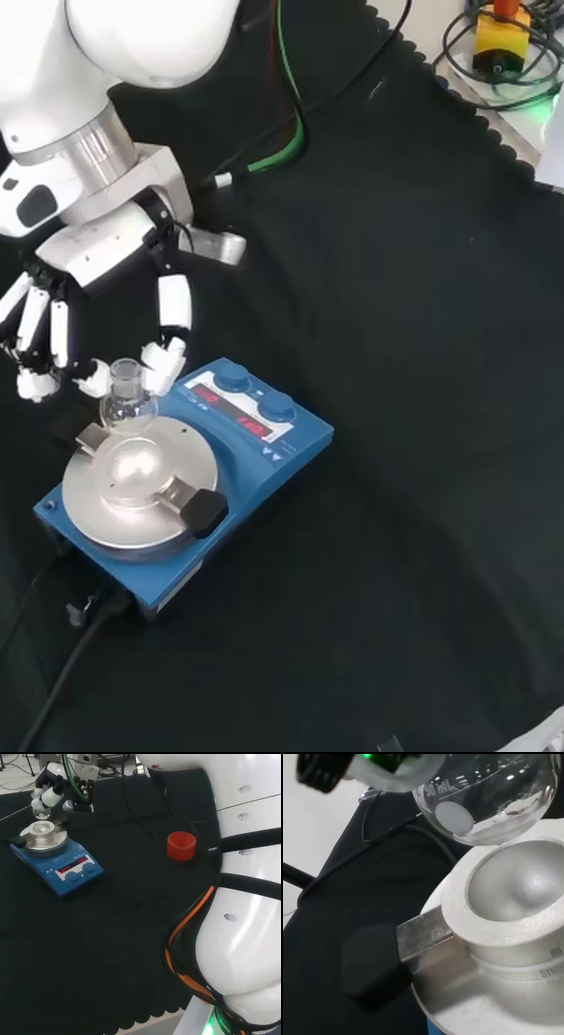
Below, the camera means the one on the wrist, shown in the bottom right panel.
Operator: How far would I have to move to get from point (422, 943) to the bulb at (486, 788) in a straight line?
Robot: 8.3 centimeters
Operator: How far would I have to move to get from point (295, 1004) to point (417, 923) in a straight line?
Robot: 22.8 centimeters
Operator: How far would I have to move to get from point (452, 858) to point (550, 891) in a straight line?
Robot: 22.5 centimeters
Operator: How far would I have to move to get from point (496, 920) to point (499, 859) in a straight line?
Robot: 3.5 centimeters
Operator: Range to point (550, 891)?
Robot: 20.4 centimeters
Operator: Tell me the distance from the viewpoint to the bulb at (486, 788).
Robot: 15.3 centimeters
